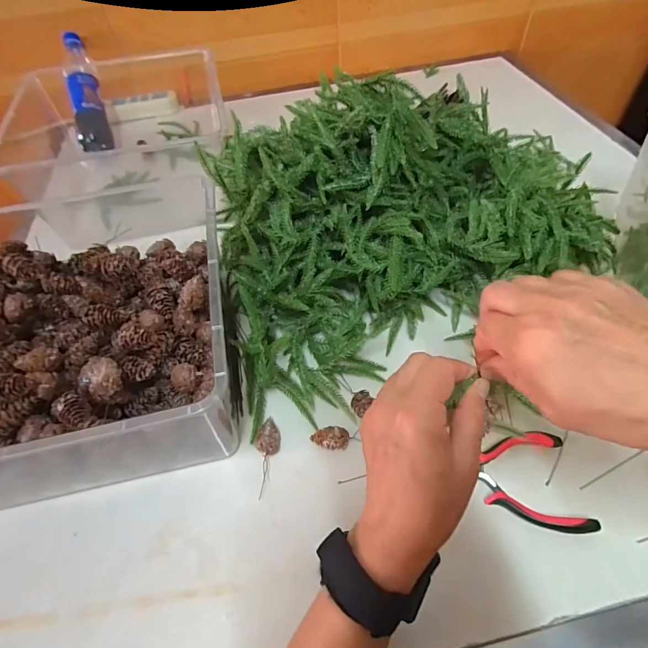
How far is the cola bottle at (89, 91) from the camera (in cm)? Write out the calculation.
Edges: (69, 31), (99, 151)
True span ~ 23.6 cm
Span in the image = sqrt((99 - 69)**2 + (151 - 31)**2) = 124 px
Focal length ~ 400 px
Distance from the camera = focal length * true span / span in the image = 400 * 23.6 / 124 = 76.1 cm
